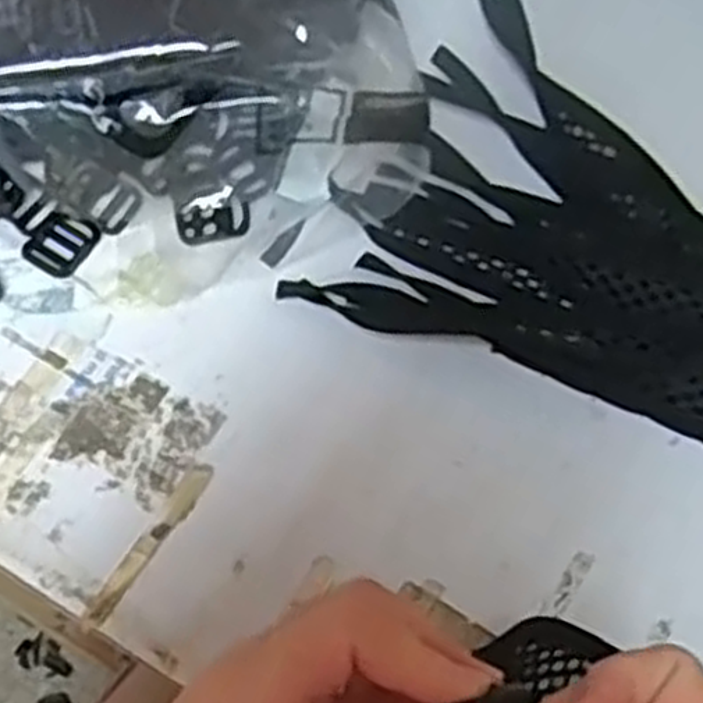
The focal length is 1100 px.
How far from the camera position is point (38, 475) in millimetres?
490

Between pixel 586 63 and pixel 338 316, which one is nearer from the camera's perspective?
pixel 338 316

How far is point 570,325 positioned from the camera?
1.709 feet

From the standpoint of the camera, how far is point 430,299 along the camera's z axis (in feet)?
1.746

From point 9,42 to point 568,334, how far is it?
31.0cm

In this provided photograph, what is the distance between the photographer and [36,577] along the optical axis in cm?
46.9

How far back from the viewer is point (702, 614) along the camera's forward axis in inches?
18.93

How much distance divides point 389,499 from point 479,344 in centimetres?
8.8

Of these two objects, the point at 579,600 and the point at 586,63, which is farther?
the point at 586,63

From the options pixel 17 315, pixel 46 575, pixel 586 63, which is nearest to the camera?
pixel 46 575

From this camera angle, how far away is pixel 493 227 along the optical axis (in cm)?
54.5

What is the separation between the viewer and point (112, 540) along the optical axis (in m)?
0.479

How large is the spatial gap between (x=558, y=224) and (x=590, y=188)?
2.8 centimetres

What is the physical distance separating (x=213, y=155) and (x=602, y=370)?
21.9 cm

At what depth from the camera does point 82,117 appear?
53.8 cm

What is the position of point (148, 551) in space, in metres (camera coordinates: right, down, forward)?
(-0.090, 0.089, 0.478)

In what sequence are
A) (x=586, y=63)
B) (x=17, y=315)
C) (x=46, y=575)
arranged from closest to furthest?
(x=46, y=575)
(x=17, y=315)
(x=586, y=63)

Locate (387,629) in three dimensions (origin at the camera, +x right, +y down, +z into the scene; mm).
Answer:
(10, 77, 300)

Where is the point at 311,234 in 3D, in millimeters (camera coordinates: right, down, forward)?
(-20, -57, 539)

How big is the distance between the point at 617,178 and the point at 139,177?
237 mm

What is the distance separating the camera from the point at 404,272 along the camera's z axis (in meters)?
0.537

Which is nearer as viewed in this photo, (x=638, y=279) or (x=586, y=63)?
(x=638, y=279)

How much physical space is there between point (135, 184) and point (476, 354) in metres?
0.187
